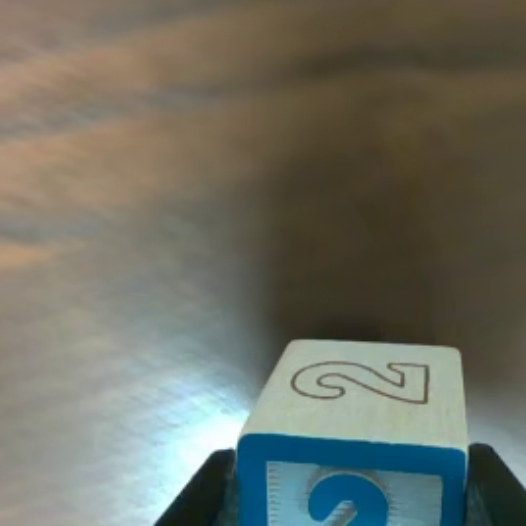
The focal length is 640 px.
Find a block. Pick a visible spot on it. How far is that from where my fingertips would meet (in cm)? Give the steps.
Where the fingertips would meet: at (338, 498), depth ≈ 9.5 cm
Block: at (352, 450), depth ≈ 7.9 cm
Forward = object depth - fingertip depth = 7.9 - 9.5 = -1.6 cm
Right of the fingertips ≈ 0.2 cm
Down from the fingertips ≈ -1.2 cm
Straight-line distance = sqrt(forward^2 + right^2 + down^2) = sqrt((-1.6)^2 + 0.2^2 + (-1.2)^2) = 2.0 cm
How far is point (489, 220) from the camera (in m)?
0.112
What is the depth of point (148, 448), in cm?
12.2
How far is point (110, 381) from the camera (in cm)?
12.1
